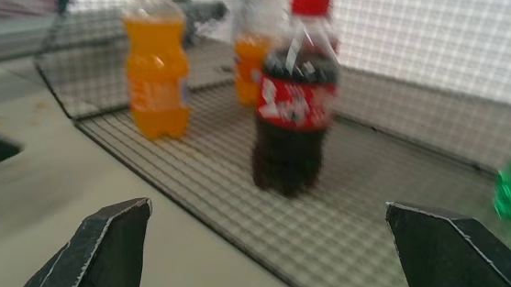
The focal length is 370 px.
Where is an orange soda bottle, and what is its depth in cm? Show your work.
Position in the image: (154, 19)
Opposite edges: (129, 53), (182, 50)
Size in the image = sqrt((182 - 129)^2 + (53 - 50)^2) = 53 px
True size: about 5.1 cm
Depth = focal length * true size / size in the image = 370 * 5.1 / 53 = 35.6 cm
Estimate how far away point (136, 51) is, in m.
0.34
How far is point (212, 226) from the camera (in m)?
0.27
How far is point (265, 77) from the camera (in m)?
0.27
